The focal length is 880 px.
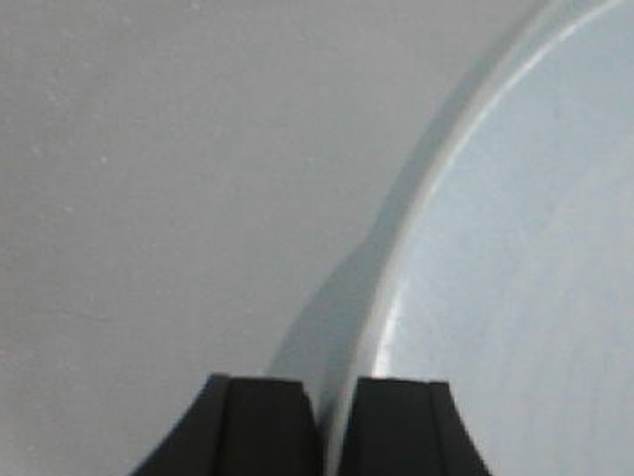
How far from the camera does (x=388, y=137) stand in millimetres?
212

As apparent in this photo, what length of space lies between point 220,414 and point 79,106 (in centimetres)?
9.8

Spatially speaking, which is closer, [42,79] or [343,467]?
[343,467]

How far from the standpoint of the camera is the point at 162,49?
0.614 feet

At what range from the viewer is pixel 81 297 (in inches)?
7.25

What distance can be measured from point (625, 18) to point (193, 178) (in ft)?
0.306

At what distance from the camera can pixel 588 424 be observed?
158 millimetres

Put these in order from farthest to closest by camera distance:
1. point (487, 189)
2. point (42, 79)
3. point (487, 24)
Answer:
point (487, 24), point (42, 79), point (487, 189)

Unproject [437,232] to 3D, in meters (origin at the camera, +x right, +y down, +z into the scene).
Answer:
(0.019, -0.001, 0.137)

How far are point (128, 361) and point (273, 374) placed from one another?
34 mm

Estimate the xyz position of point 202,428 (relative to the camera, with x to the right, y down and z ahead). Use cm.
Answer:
(-1.3, 2.2, 10.0)

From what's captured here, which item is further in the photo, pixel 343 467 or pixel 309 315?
pixel 309 315

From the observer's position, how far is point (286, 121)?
0.201 meters

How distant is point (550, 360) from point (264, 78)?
0.090 meters

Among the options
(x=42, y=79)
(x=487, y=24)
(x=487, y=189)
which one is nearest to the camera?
(x=487, y=189)

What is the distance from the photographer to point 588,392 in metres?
0.157

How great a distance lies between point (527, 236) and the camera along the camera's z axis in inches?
5.76

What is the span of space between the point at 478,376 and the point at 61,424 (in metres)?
0.091

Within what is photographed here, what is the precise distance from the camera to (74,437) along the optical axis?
0.610 feet

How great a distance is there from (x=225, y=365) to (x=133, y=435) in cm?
2.5

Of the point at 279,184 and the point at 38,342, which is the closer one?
the point at 38,342

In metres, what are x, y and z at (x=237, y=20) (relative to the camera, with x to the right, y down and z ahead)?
(-0.017, -0.048, 0.194)

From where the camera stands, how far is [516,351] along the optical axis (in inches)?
5.83
